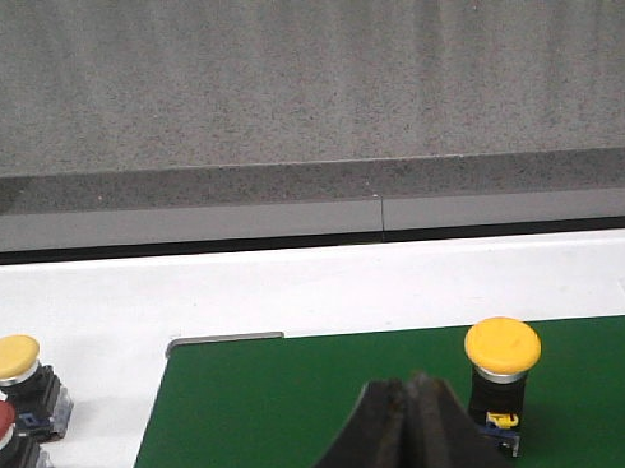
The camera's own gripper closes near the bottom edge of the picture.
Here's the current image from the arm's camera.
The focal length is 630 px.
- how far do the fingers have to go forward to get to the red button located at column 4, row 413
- 23.3 cm
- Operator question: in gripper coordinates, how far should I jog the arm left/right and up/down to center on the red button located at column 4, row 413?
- 23.5 cm to the left, then 13.6 cm down
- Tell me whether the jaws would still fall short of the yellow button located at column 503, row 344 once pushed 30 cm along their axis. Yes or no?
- no
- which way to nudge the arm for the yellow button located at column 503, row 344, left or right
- right
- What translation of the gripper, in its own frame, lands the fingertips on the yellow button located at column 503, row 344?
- 5.5 cm to the right, then 7.5 cm down, then 19.7 cm forward
